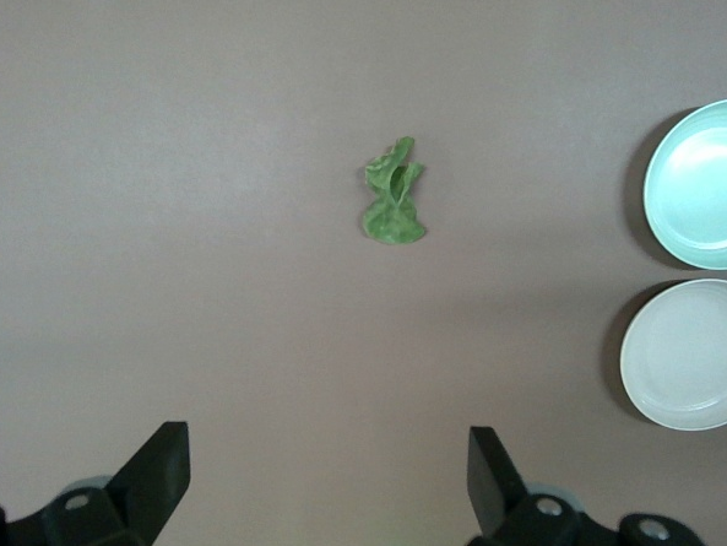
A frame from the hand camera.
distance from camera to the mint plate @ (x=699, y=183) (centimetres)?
The camera is 57.0 centimetres from the mint plate @ (x=699, y=183).
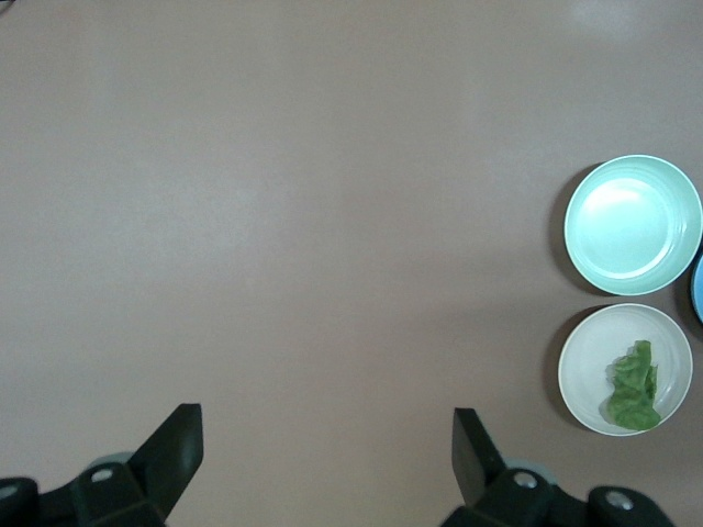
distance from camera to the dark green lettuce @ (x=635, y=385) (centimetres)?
The camera is 60.5 centimetres from the dark green lettuce @ (x=635, y=385).
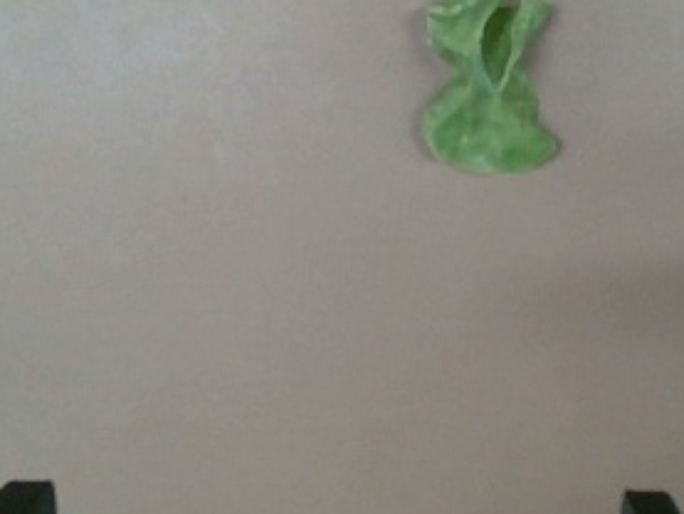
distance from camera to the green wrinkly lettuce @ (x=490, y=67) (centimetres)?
The camera is 50.8 centimetres from the green wrinkly lettuce @ (x=490, y=67).
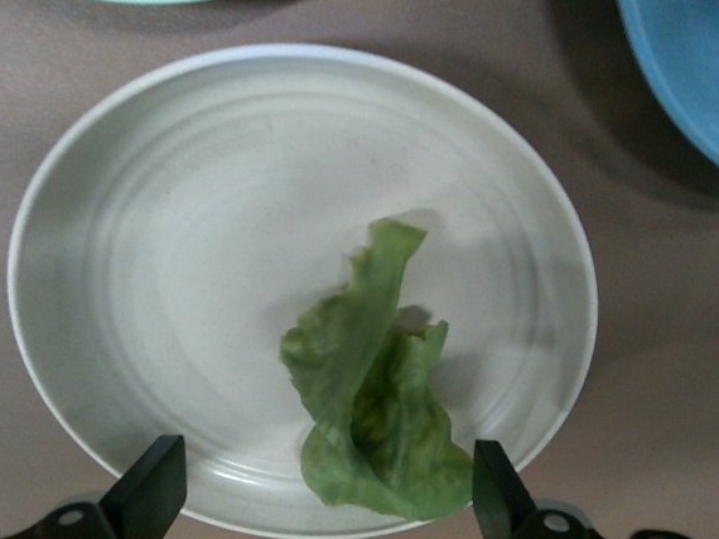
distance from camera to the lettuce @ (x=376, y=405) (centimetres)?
The camera is 16.5 centimetres from the lettuce @ (x=376, y=405).
